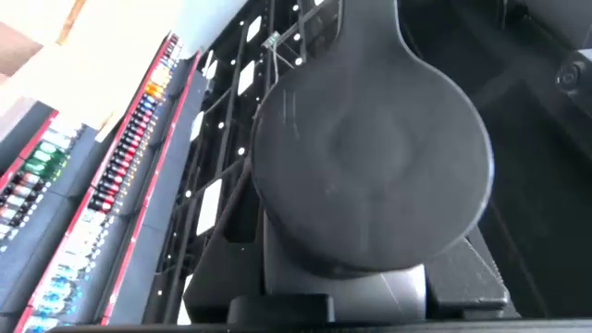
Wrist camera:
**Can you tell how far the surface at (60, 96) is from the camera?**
About 31.5 inches from the camera.

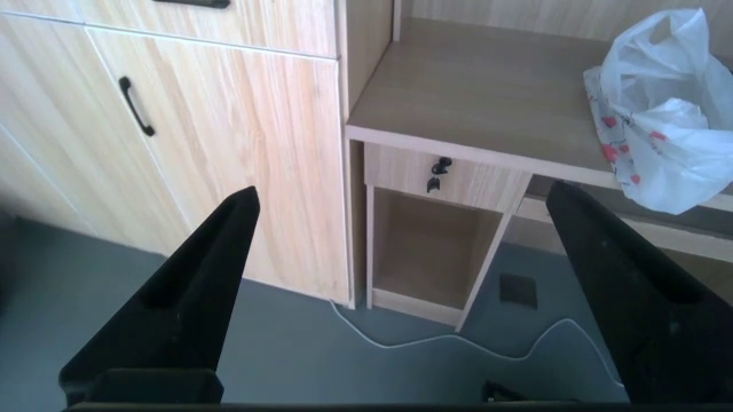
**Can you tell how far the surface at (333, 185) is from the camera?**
About 28.8 inches from the camera.

